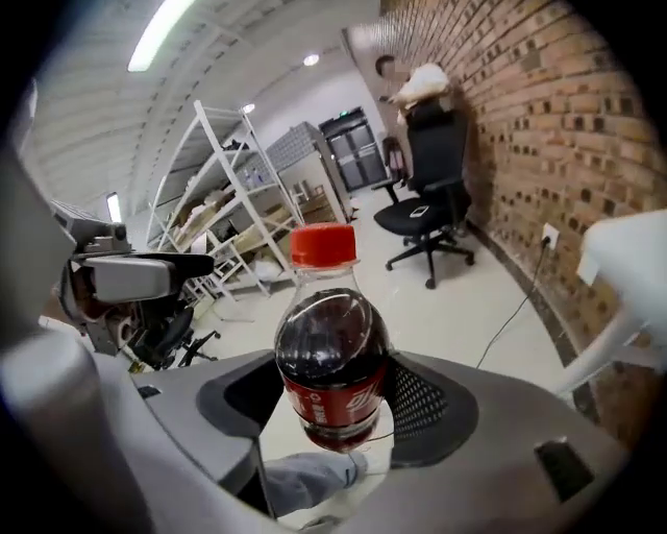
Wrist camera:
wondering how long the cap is 33 millimeters
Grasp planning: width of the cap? 21 millimeters
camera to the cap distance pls 75 millimeters
